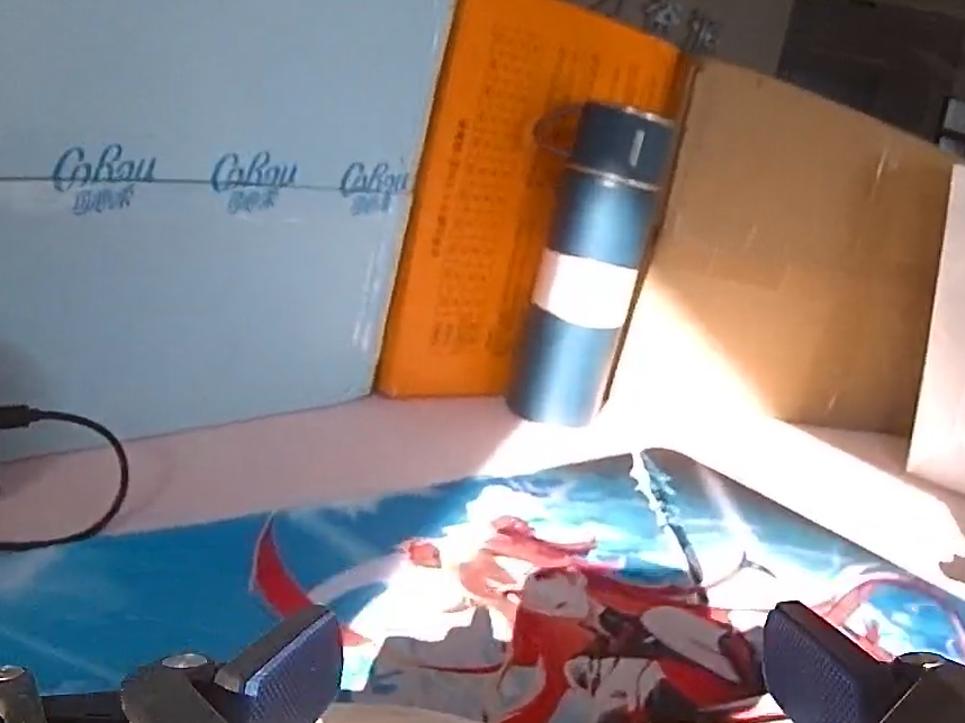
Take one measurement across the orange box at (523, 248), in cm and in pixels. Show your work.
Real size: about 28.1 cm
Endpoints: (491, 395), (577, 7)
Size in pixels = sqrt((577 - 491)^2 + (395 - 7)^2) = 397 px
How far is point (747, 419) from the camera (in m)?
0.705
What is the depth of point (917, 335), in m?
0.745
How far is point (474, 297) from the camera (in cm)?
56.5
